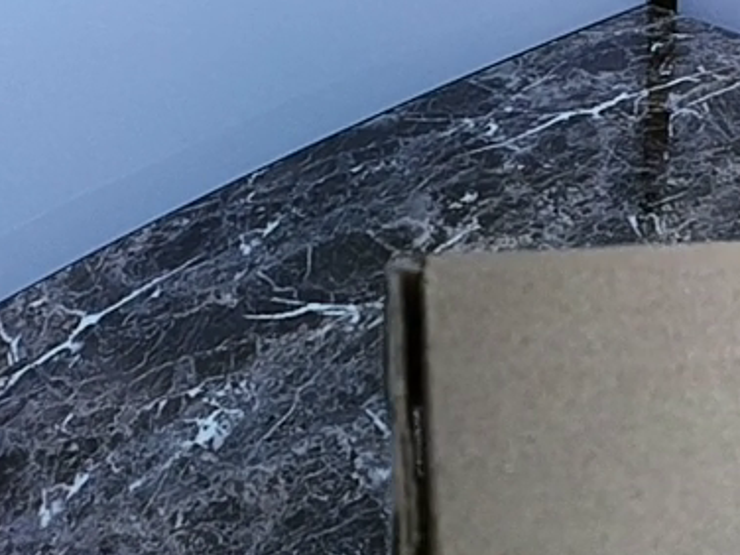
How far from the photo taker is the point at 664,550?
45 mm

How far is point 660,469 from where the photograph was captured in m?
0.05

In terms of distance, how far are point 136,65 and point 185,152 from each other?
94mm

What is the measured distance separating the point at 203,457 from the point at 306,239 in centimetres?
19.9

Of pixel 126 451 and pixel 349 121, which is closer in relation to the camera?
pixel 126 451

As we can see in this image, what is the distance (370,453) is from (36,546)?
0.677 feet

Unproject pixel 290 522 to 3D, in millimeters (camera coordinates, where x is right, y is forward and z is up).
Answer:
(-43, 336, -128)

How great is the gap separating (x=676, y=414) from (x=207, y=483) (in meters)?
0.35

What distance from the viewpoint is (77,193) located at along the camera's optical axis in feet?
1.81

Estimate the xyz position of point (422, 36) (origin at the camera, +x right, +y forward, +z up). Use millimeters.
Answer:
(52, 660, 246)

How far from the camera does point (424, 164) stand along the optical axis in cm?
56.5

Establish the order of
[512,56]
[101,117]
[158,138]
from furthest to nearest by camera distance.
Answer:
[512,56]
[158,138]
[101,117]

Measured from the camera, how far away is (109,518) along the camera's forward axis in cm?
35.3

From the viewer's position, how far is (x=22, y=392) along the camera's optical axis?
440 mm

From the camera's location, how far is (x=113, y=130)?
542mm

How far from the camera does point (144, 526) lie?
34.7 centimetres

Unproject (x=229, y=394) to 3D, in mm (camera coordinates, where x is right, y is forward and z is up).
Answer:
(-87, 410, -73)

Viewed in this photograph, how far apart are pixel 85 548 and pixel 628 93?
58.9cm

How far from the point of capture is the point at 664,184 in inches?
19.26

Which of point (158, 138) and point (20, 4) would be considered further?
point (158, 138)

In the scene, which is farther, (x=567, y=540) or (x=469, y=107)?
(x=469, y=107)

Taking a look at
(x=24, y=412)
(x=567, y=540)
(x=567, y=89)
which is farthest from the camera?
(x=567, y=89)
